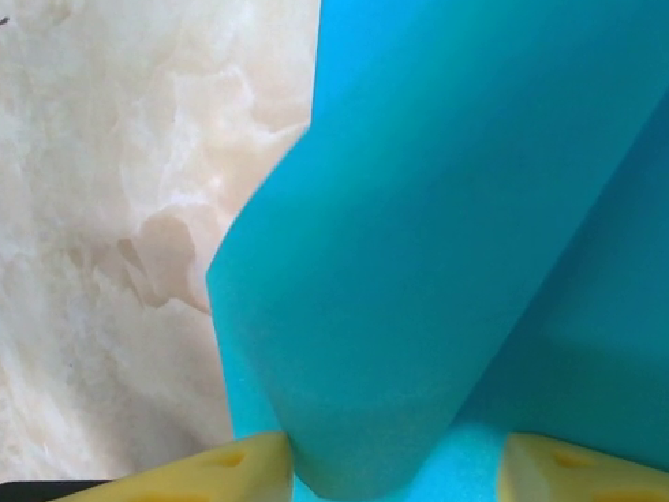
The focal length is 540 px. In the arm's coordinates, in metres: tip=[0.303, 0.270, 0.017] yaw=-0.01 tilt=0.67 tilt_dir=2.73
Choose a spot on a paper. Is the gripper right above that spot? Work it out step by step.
Paper: pixel (479, 195)
Spot straight below the gripper: (405, 454)
Offset right in the image ≈ 0.014 m
Offset up in the image ≈ 0.046 m
Image right, in the arm's axes = (cos(yaw), sin(yaw)) = (cos(-0.01), sin(-0.01)) = (1.000, -0.010)
Image up, in the arm's axes = (-sin(yaw), cos(yaw)) = (0.010, 1.000)
Move = offset right × image right + offset up × image up = 0.014 × (1.000, -0.010) + 0.046 × (0.010, 1.000) = (0.014, 0.046) m
New position = tip + move = (0.303, 0.270) + (0.014, 0.046) = (0.317, 0.316) m
Distance to move = √(0.014² + 0.046²) = 0.048 m
Lined up (within 0.02 m)? 0.048 ≥ 0.02, so no
